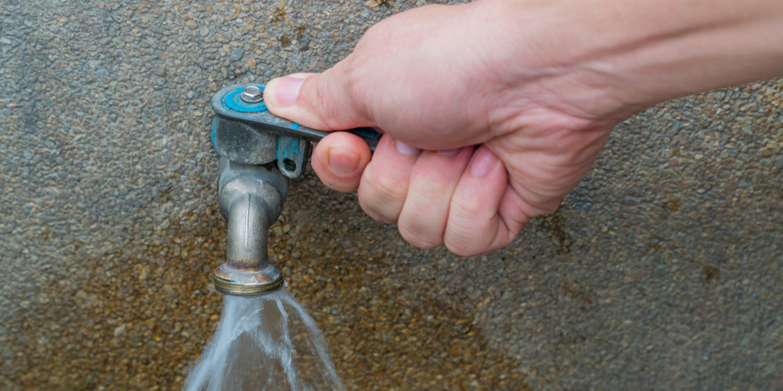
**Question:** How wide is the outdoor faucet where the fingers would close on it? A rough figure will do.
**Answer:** 0.08 m

